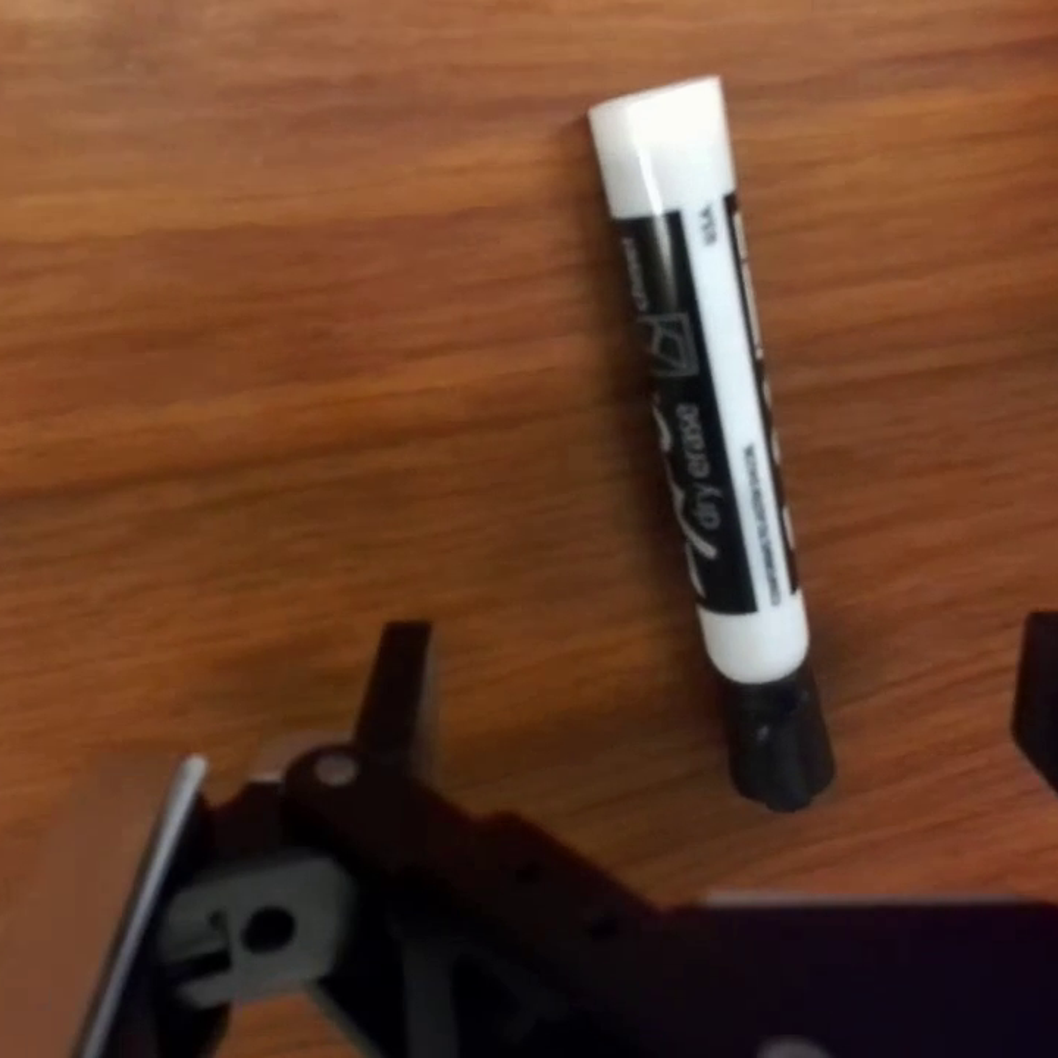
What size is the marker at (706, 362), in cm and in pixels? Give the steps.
Real size ≈ 11.1 cm
Endpoints: (652, 89), (796, 808)
Size in the image = √((796 - 652)² + (808 - 89)²) = 733 px
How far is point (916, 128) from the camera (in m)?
0.159
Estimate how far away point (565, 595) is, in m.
0.174
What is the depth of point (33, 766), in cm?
16.6
